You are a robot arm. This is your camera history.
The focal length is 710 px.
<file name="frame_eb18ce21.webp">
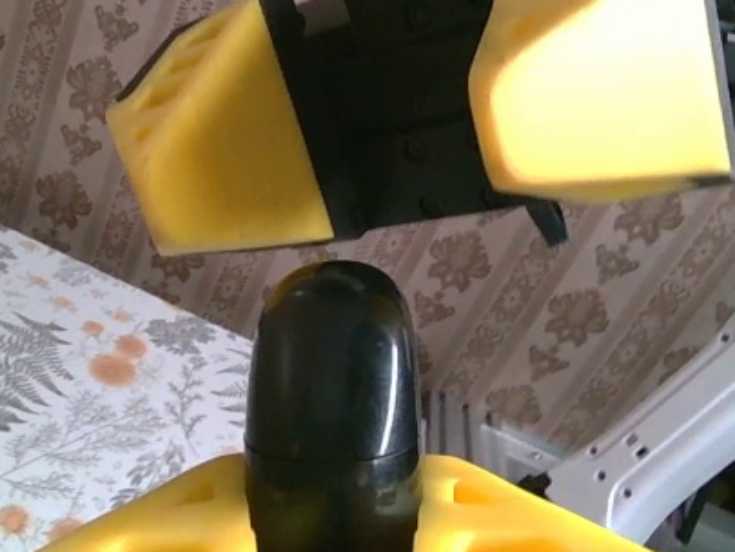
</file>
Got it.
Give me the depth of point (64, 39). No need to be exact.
around 0.69 m
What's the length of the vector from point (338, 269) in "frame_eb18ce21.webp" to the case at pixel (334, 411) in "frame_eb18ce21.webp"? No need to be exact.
around 0.02 m
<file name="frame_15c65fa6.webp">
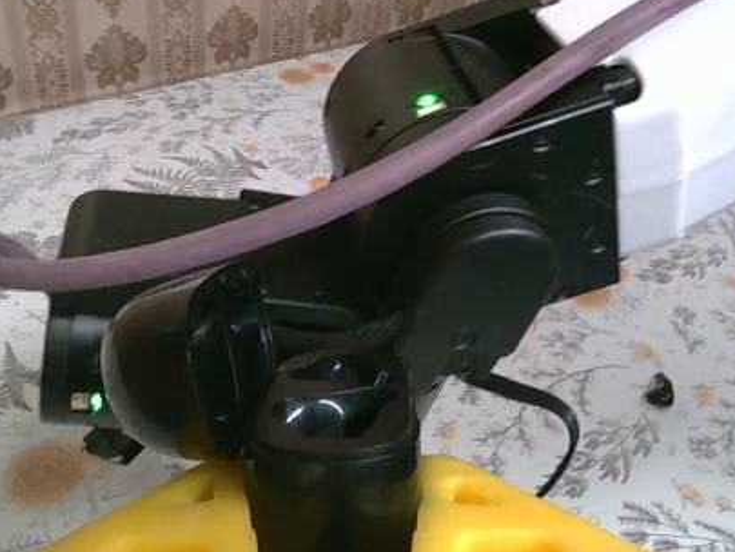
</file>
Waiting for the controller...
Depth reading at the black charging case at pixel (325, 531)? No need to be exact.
around 0.07 m
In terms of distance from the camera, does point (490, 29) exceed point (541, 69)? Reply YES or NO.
YES
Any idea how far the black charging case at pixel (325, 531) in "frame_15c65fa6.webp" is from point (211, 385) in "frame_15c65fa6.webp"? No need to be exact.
around 0.02 m
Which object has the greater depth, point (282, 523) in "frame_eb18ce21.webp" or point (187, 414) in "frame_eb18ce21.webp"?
point (187, 414) in "frame_eb18ce21.webp"
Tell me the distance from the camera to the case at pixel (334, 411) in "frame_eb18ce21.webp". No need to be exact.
around 0.08 m
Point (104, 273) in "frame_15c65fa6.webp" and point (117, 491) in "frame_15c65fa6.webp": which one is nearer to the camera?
point (104, 273) in "frame_15c65fa6.webp"
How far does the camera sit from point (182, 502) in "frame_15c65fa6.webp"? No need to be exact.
around 0.08 m
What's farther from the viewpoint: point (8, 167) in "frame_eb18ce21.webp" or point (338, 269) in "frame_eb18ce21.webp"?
point (8, 167) in "frame_eb18ce21.webp"
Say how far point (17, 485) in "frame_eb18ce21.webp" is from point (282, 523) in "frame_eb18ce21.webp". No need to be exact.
around 0.48 m
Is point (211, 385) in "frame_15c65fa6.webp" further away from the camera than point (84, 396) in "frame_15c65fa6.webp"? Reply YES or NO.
NO
